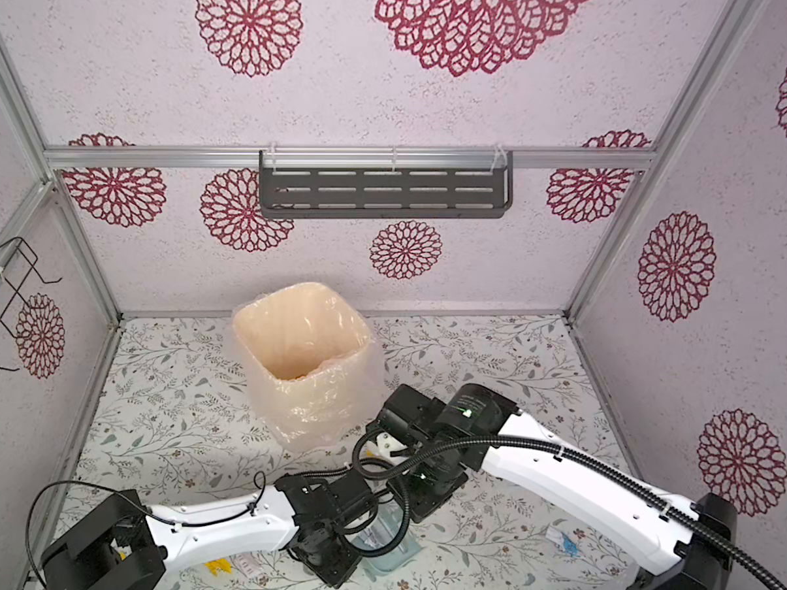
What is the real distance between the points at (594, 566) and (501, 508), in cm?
17.4
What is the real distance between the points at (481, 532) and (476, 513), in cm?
3.6
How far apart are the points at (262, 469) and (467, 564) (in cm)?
41.9
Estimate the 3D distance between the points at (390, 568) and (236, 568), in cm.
26.7
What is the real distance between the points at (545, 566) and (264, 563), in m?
0.495
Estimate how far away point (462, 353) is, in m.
1.165
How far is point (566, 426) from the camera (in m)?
1.034
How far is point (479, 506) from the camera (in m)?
0.919
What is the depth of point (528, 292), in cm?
125.0
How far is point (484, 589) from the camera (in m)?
0.828
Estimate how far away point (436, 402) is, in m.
0.587
